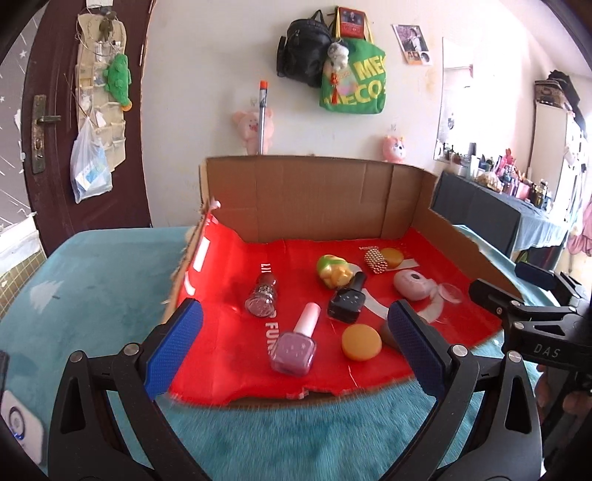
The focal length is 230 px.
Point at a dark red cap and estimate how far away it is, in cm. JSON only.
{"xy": [263, 296], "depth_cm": 22.0}
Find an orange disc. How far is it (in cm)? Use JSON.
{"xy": [362, 342], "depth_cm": 18.2}
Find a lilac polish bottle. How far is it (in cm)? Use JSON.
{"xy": [294, 350], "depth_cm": 17.3}
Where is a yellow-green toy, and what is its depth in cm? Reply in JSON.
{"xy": [333, 272], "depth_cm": 25.4}
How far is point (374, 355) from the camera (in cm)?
17.3
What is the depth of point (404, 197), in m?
0.353
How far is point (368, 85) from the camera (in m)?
0.824
